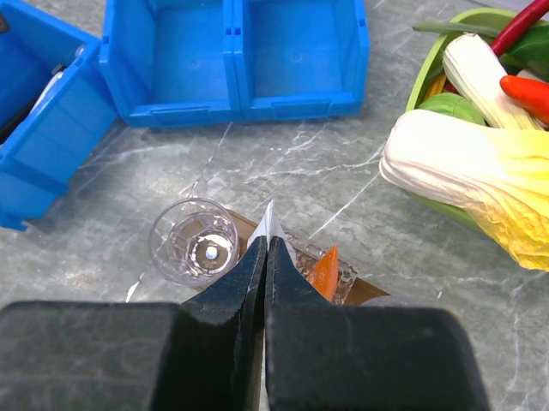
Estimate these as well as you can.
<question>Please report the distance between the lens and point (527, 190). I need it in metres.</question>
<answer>It's roughly 0.27 m from the lens.</answer>
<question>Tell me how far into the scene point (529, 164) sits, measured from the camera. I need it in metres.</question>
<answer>Roughly 0.27 m from the viewpoint.</answer>
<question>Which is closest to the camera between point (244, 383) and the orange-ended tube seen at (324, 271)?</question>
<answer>Point (244, 383) is closest.</answer>
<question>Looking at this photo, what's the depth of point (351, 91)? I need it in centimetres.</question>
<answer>Close to 42 cm.</answer>
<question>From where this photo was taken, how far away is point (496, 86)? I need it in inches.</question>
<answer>Point (496, 86) sits about 14 in away.</answer>
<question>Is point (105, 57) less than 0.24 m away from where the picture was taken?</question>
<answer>no</answer>
